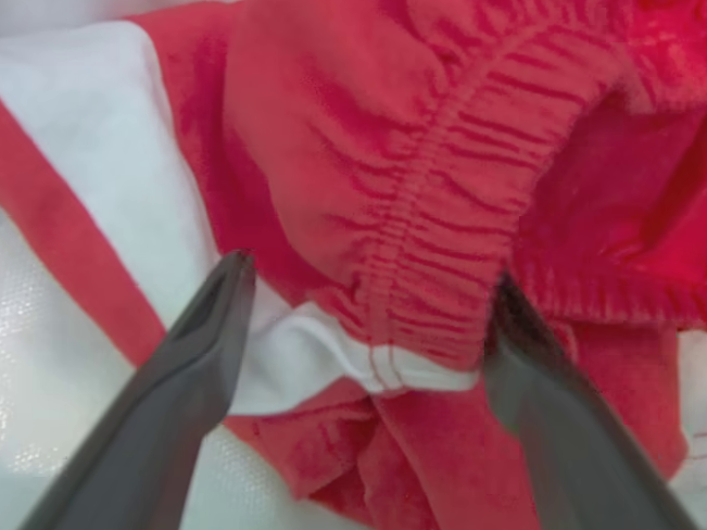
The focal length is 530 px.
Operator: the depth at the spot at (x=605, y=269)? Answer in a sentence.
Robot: Its depth is about 11.0 cm.
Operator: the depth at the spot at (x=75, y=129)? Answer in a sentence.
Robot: Its depth is about 9.3 cm.
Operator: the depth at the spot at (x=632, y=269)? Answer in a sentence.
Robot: Its depth is about 11.1 cm.
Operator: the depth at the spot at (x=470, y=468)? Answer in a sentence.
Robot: Its depth is about 10.9 cm.
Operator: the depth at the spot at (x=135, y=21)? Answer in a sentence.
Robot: Its depth is about 10.8 cm.
